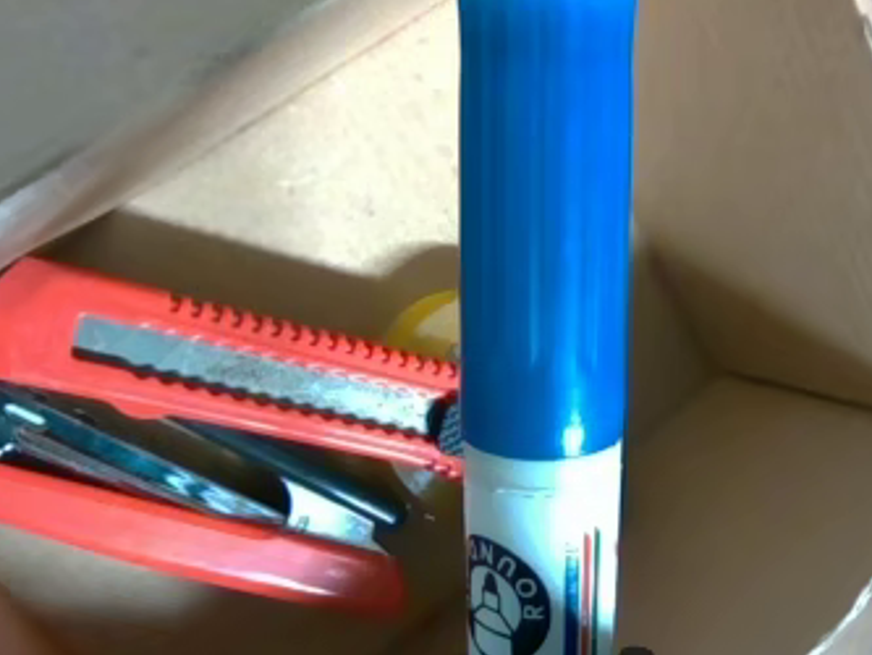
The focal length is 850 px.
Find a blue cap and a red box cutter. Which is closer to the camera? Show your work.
Blue cap: pixel (545, 22), depth ≈ 6.7 cm
Red box cutter: pixel (242, 375), depth ≈ 17.2 cm
Comparison: 6.7 < 17.2
Answer: blue cap
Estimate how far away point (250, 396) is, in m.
0.173
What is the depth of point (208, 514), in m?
0.183
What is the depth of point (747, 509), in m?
0.201
